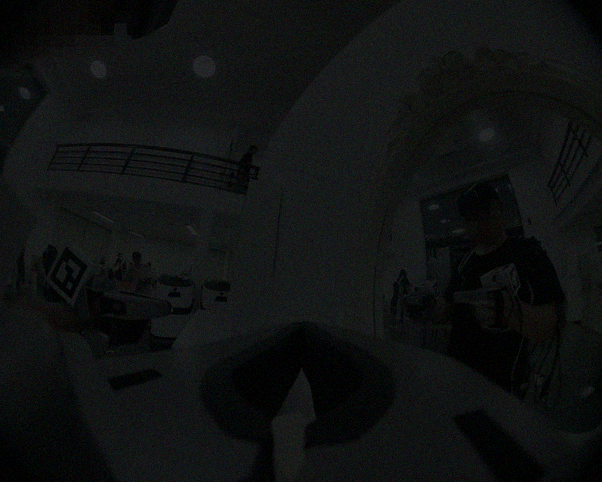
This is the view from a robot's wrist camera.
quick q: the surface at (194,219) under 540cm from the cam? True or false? true
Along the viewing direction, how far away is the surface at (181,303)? 181cm
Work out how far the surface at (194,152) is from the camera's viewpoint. 301cm
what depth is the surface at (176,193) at 263cm
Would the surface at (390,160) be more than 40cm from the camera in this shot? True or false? false
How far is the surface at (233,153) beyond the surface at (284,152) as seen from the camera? 224cm
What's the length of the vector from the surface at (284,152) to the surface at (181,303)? 226cm
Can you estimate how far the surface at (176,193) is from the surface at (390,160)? 360cm
